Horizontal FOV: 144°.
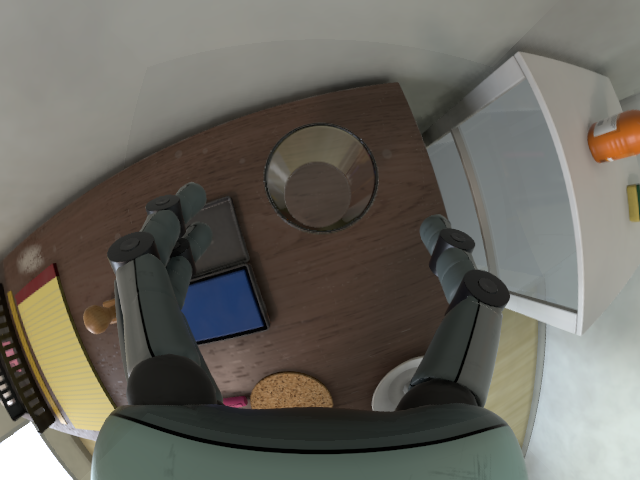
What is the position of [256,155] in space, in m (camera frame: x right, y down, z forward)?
(-0.068, -0.090, 0.257)

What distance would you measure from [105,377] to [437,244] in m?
0.460

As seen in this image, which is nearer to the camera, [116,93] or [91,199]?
[116,93]

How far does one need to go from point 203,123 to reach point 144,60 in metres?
0.133

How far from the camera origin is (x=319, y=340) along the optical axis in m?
0.265

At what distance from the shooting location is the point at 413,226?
0.266 meters

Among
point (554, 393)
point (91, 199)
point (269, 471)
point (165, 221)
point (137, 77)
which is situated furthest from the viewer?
point (554, 393)

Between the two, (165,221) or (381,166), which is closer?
(165,221)

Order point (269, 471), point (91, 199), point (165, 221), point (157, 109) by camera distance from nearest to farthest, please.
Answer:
point (269, 471), point (165, 221), point (157, 109), point (91, 199)

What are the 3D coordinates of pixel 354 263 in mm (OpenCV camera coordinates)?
(36, 25, 264)

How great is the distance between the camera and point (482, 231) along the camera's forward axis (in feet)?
1.369

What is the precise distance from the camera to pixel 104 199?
0.249 meters

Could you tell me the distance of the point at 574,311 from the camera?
219mm

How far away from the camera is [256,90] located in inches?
9.16

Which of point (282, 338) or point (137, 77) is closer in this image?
point (137, 77)

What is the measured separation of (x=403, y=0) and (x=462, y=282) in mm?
218

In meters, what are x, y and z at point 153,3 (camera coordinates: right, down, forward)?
(-0.101, -0.143, 0.082)

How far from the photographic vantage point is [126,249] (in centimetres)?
6.3

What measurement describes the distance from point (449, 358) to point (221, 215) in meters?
0.249

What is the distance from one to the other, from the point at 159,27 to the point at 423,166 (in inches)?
11.13

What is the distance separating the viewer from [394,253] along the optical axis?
0.266 meters

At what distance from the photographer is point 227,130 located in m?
0.255

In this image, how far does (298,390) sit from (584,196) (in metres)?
0.431
